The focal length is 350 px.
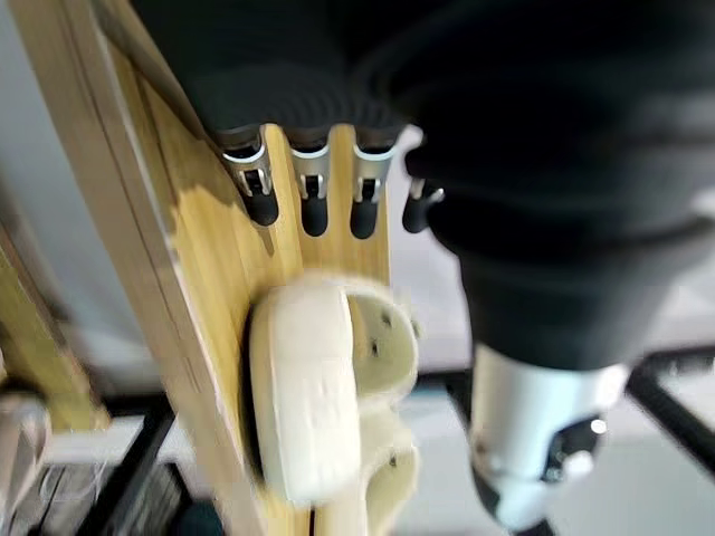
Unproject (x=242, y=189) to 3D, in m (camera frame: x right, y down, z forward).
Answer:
(-0.044, -0.036, 0.125)

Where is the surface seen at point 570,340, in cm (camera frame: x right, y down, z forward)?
(3.1, 0.8, 5.4)

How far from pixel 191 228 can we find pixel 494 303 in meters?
0.081

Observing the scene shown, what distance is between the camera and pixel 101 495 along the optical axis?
32.9 centimetres

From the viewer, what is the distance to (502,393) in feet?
0.218

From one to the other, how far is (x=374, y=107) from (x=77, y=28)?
5.8 cm

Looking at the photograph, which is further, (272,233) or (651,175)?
(272,233)

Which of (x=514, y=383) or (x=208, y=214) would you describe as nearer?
(x=514, y=383)

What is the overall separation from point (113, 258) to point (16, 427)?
0.461 m

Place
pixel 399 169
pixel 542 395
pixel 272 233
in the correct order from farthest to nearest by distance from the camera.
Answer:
pixel 399 169
pixel 272 233
pixel 542 395

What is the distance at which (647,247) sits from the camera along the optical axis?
0.161ft

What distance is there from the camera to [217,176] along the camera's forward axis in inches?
4.51

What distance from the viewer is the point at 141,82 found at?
0.244ft

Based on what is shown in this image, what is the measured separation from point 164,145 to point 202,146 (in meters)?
0.021

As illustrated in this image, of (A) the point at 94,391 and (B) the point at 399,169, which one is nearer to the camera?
(B) the point at 399,169

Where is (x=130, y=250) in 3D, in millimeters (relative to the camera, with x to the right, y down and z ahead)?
(-58, -10, 87)

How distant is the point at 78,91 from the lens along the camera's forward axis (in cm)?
7.0

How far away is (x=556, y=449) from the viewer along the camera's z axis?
0.069 meters

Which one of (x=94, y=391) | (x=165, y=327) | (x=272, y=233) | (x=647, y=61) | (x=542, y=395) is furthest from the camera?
(x=94, y=391)

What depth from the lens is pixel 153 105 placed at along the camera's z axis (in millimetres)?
80

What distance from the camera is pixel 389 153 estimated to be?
0.109 meters

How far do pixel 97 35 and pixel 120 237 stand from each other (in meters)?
0.042
